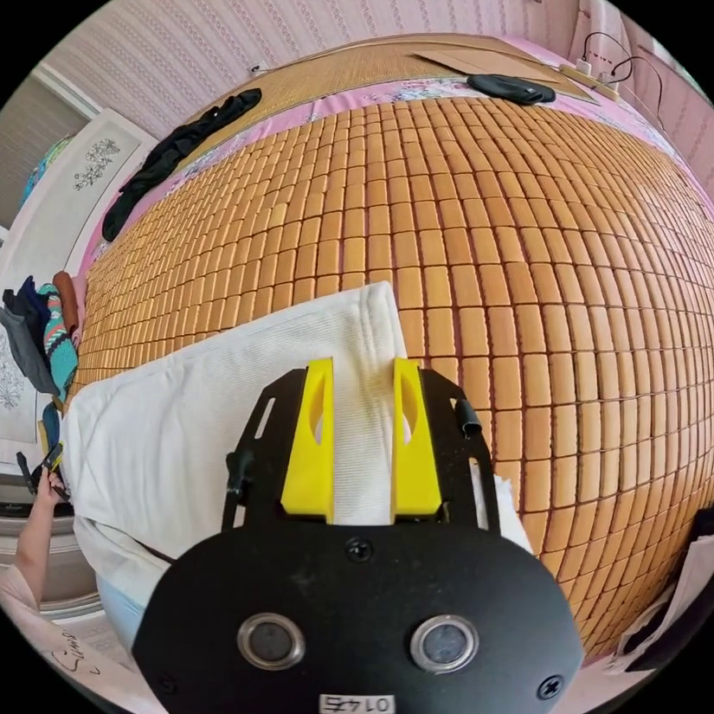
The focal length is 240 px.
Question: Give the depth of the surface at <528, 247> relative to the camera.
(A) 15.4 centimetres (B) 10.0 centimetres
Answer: A

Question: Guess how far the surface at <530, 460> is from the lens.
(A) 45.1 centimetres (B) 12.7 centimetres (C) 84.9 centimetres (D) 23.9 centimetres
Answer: B

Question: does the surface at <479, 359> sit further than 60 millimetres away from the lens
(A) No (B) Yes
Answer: B

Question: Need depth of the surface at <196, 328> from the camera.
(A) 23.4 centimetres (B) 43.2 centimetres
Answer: A

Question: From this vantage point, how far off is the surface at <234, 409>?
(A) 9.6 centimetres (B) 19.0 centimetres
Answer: B

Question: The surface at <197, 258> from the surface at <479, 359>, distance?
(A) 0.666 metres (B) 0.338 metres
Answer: B

